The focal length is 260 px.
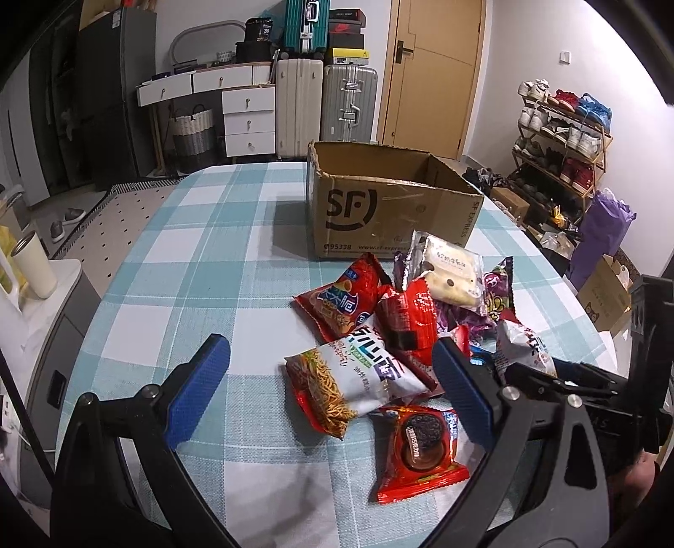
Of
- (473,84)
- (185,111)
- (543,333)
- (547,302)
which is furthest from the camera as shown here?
(473,84)

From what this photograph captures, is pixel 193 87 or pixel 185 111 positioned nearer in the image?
pixel 193 87

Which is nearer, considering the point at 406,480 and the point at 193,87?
the point at 406,480

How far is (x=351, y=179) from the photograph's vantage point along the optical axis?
0.254 m

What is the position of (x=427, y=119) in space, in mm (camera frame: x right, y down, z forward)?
(940, -1397, 2091)

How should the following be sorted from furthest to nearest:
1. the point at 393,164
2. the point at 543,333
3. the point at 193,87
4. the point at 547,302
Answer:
the point at 193,87
the point at 393,164
the point at 547,302
the point at 543,333

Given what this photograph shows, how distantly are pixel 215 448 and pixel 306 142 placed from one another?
179.1 centimetres

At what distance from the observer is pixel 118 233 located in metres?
1.077

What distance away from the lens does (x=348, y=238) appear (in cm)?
29.9

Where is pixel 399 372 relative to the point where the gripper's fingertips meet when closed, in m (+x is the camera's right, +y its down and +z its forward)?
(0.049, 0.040, 0.034)

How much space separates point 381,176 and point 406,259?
219 mm

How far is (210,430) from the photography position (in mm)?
161

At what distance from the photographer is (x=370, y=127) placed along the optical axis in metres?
1.613

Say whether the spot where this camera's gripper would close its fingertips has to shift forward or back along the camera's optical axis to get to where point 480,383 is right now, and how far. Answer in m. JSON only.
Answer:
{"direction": "back", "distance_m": 0.056}

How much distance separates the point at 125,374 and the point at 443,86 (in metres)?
2.763

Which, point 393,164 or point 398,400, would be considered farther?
point 393,164

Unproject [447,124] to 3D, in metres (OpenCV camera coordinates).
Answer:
(1.179, -1.406, 2.129)

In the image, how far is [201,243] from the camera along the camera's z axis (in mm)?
325

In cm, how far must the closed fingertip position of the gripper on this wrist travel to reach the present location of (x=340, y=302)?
9.3

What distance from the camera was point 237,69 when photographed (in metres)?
1.228

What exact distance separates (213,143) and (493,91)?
256.3 cm

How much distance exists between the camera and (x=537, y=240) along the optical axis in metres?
0.820

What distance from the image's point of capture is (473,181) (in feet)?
5.416

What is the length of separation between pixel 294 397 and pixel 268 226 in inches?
9.46

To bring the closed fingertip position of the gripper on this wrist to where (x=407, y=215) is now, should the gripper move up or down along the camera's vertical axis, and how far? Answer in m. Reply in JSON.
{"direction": "up", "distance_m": 0.091}

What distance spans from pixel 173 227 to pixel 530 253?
619 millimetres

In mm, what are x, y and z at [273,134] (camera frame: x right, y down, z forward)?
(-386, -887, 1581)
